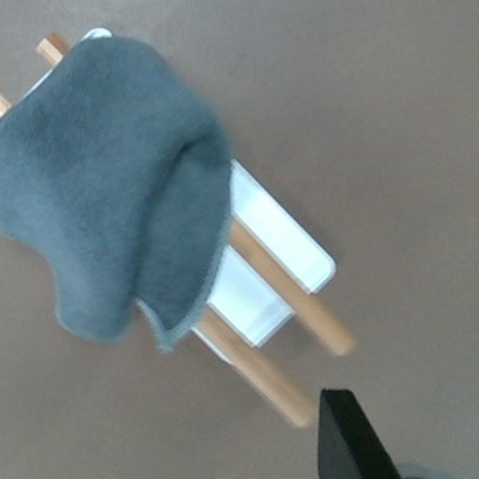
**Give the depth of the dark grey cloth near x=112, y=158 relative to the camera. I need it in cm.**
30.1

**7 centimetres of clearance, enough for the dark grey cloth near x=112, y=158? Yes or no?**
No.

